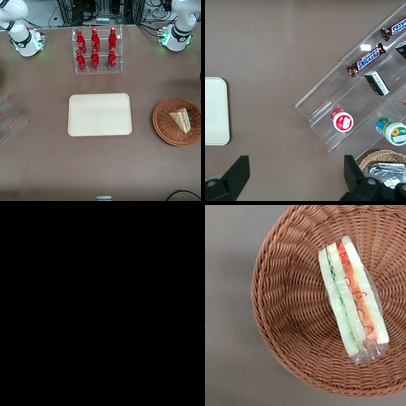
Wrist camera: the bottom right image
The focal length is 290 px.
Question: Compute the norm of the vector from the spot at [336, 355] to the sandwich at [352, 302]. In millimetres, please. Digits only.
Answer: 142

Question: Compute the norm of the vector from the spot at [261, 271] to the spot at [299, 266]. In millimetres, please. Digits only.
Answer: 61

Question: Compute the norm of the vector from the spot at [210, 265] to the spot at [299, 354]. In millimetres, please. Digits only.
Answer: 182

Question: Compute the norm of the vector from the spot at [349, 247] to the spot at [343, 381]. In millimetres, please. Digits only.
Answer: 193

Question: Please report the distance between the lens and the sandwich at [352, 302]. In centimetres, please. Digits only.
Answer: 32.4

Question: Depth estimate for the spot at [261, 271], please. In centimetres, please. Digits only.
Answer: 36.7

